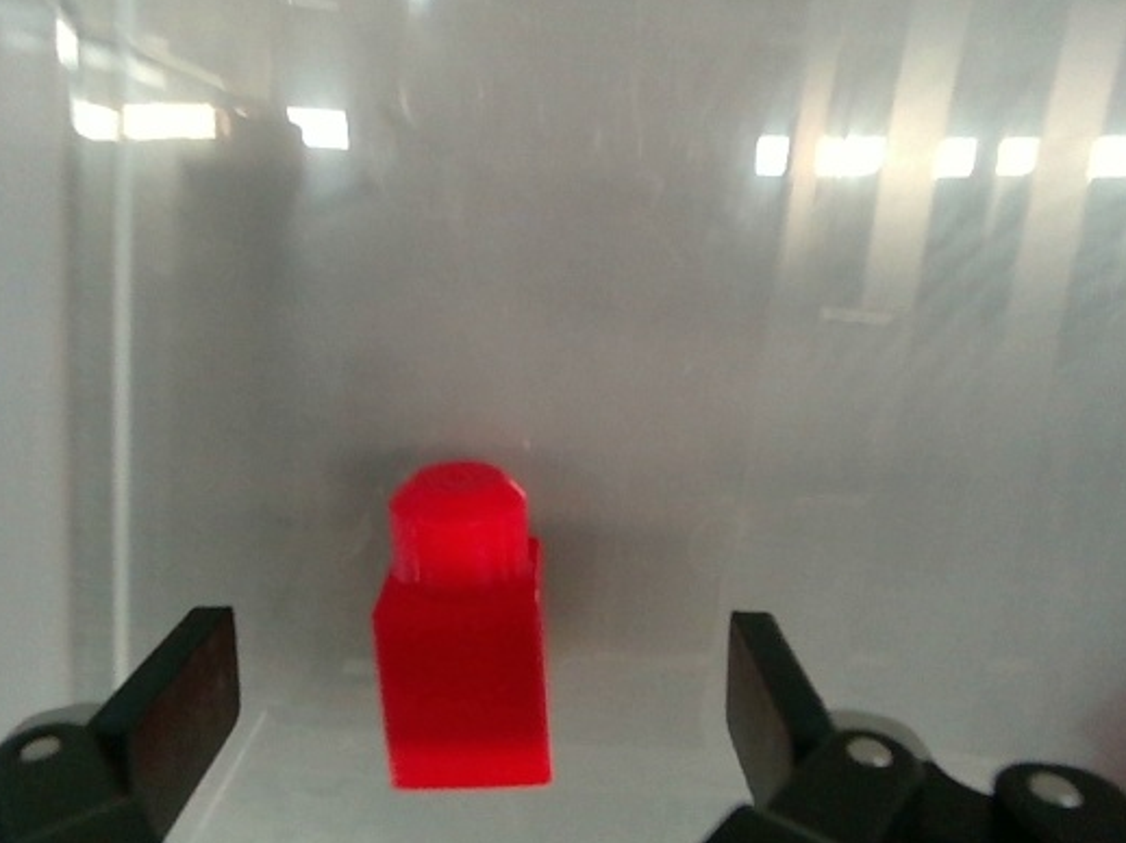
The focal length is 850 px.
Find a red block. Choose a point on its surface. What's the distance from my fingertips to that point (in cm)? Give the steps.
Where the fingertips would meet: at (482, 662), depth ~ 16.4 cm
Red block: at (457, 615), depth ~ 14.8 cm
Ahead = object depth - fingertip depth = 14.8 - 16.4 = -1.6 cm
Right of the fingertips ~ -0.3 cm
Down from the fingertips ~ -1.4 cm
Total distance = sqrt(ahead**2 + right**2 + down**2) = sqrt((-1.6)**2 + (-0.3)**2 + (-1.4)**2) = 2.1 cm
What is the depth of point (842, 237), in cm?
17.2
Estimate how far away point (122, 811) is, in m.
0.088
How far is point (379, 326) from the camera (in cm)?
17.7
